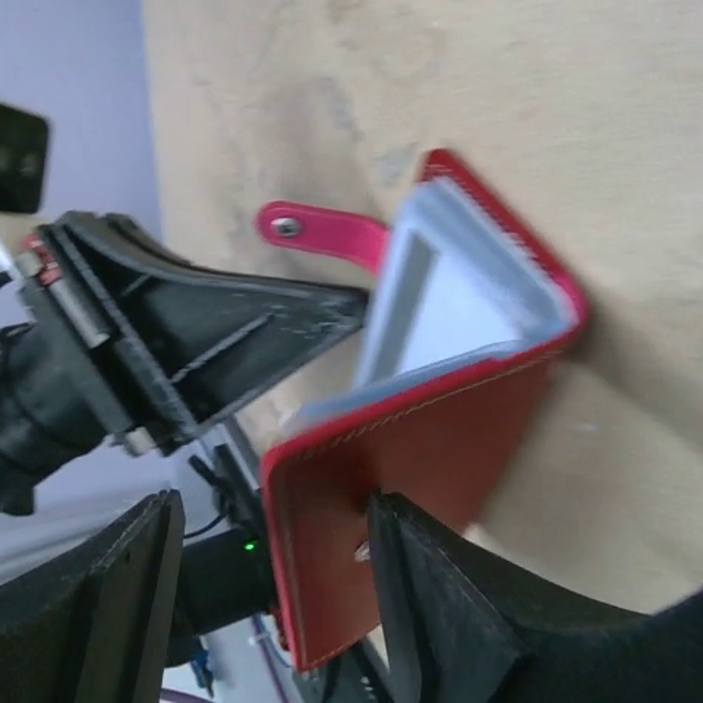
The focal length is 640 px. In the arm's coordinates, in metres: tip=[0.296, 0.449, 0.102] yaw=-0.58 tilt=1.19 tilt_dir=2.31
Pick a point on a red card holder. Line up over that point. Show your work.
Red card holder: pixel (425, 443)
Spot straight below the gripper: (522, 401)
Gap right in the image ≈ 0.010 m, after correcting for the viewing angle (in raw pixels, the point is left of the landing spot)
Gap up in the image ≈ 0.007 m, after correcting for the viewing angle (in raw pixels, the point is below the landing spot)
Image right, in the arm's axes = (cos(yaw), sin(yaw)) = (cos(-0.58), sin(-0.58)) = (0.836, -0.548)
Image up, in the arm's axes = (-sin(yaw), cos(yaw)) = (0.548, 0.836)
Move = gap right · image right + gap up · image up = 0.010 · (0.836, -0.548) + 0.007 · (0.548, 0.836) = (0.012, 0.000) m
New position = tip + move = (0.296, 0.449) + (0.012, 0.000) = (0.308, 0.449) m
Distance to move = √(0.012² + 0.000²) = 0.012 m
Lined up already (within 0.02 m)? 0.012 < 0.02, so yes
